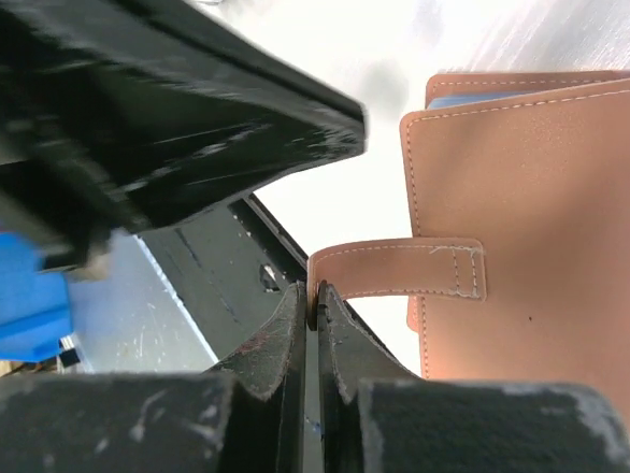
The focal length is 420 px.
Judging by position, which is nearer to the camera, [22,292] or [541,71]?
[541,71]

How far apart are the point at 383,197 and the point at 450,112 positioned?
0.182ft

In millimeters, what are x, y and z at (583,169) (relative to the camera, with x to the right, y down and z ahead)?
(78, -20, 120)

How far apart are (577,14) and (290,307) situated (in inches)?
4.66

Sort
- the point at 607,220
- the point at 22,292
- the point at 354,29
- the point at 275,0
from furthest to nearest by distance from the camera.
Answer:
the point at 22,292 > the point at 275,0 > the point at 354,29 > the point at 607,220

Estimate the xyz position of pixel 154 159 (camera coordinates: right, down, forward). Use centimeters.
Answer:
(-4.8, -2.3, 12.7)

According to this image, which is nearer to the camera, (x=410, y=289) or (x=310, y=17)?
(x=410, y=289)

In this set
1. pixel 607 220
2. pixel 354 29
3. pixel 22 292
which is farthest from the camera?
pixel 22 292

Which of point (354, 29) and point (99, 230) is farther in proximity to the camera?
point (354, 29)

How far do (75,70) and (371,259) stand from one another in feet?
0.34

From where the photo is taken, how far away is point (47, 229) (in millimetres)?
118

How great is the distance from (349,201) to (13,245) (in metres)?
0.52

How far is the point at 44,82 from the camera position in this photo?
0.10m

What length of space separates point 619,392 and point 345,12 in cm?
17.3

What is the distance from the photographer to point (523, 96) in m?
0.12

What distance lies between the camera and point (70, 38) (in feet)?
0.29

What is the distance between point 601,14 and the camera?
0.12 metres

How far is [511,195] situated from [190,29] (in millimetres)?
106

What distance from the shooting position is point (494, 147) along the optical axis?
13.2cm

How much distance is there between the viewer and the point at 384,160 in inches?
7.08

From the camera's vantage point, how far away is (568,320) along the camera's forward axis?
131 mm

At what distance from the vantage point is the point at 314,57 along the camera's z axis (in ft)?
0.64

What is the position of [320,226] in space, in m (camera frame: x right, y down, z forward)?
(0.003, -0.005, 0.218)
